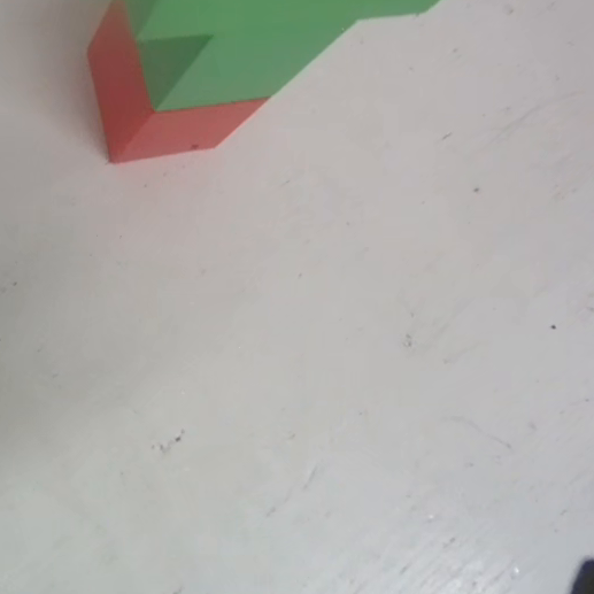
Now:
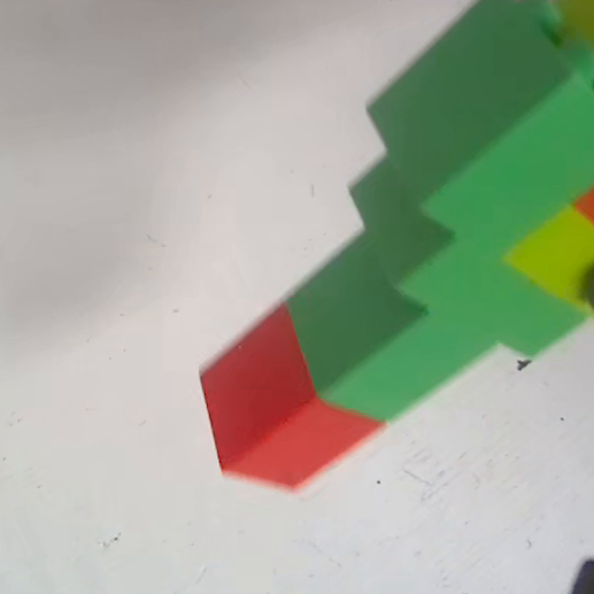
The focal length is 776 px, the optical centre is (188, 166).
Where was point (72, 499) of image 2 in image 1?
[108, 388]
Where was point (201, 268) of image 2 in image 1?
hidden
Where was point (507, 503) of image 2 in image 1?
out of view
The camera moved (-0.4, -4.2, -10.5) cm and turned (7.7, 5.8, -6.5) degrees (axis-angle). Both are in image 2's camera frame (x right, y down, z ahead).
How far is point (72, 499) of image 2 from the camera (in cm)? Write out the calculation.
Same point in image 1: (108, 388)
Lens distortion: small, but non-square pixels can throw off triangulation
Estimated depth: about 28.6 cm
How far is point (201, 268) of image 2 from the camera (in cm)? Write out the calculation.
Same point in image 1: hidden, so can't triangulate
Estimated depth: about 34.5 cm
